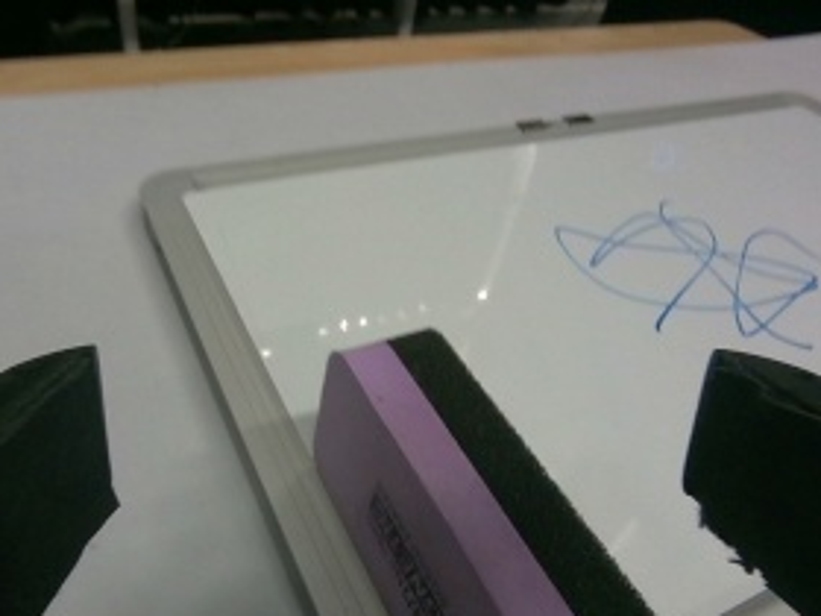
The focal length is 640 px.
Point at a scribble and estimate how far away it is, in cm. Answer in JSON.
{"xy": [658, 262], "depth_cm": 27.8}
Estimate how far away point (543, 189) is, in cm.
31.1
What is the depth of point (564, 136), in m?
0.351
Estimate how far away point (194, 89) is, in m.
0.366
